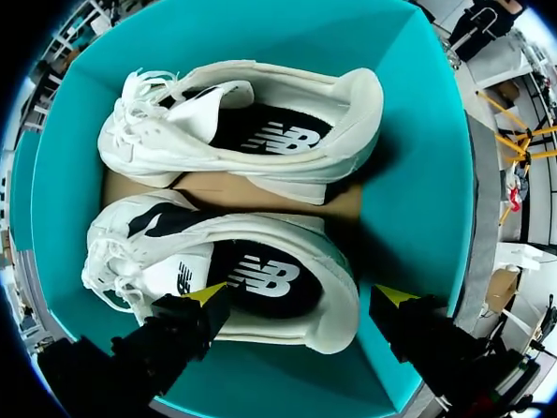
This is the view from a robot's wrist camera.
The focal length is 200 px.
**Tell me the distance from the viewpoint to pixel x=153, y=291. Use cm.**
11.3 centimetres

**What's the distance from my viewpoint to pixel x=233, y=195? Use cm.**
19.6 centimetres

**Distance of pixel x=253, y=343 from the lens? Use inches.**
6.0 inches

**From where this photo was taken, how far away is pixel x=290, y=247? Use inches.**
4.0 inches

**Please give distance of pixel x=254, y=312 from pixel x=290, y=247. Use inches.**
2.8 inches

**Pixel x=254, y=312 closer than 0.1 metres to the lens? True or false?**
false

